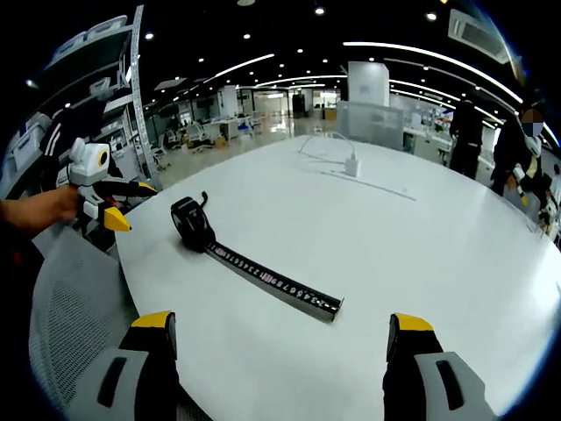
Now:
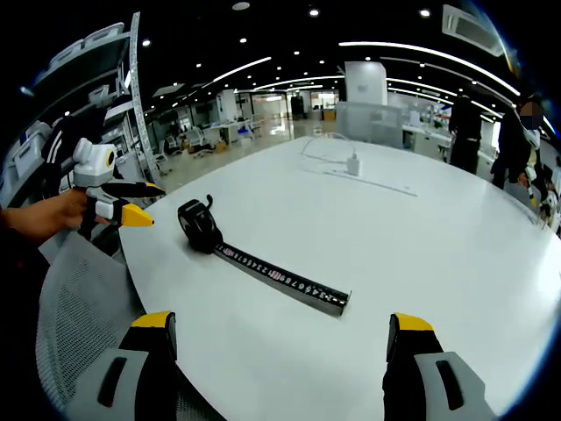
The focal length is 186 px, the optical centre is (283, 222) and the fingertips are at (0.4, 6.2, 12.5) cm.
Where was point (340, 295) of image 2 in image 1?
[333, 301]
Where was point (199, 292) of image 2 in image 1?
[191, 292]
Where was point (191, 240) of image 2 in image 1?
[184, 238]
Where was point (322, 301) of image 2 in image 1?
[313, 306]
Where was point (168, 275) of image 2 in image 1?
[161, 274]
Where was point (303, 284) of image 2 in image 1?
[295, 288]
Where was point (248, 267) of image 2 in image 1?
[239, 268]
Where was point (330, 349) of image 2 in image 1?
[321, 355]
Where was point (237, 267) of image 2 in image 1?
[228, 267]
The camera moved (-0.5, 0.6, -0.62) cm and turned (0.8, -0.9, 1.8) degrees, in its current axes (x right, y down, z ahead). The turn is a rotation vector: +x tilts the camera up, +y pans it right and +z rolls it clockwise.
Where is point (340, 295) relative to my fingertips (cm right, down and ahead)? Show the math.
Same point in image 1: (333, 301)
Lens distortion: small
With the camera's turn undone = (333, 301) rotated by (-0.8, 0.9, -1.8) degrees = (339, 303)
Disparity in y = 303 - 295 = 8 px, too small to triangulate
Depth by eye ≈ 20.4 cm
Right of the camera ≈ 6.9 cm
Down from the camera ≈ 8.7 cm
From the fingertips = (right, down, depth) - fingertips = (6.9, 8.7, 20.4) - (0.4, 6.2, 12.5) = (6.5, 2.5, 7.9) cm
Would the fingertips close on that exact spot? no
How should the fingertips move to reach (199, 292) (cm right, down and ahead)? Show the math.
Same point in image 1: (191, 292)
Lens distortion: too large to triangulate
Depth by eye ≈ 24.1 cm
Right of the camera ≈ -12.3 cm
Down from the camera ≈ 10.3 cm
From the fingertips = (right, down, depth) - fingertips = (-12.3, 10.3, 24.1) - (0.4, 6.2, 12.5) = (-12.7, 4.1, 11.6) cm
Would the fingertips close on that exact spot? no
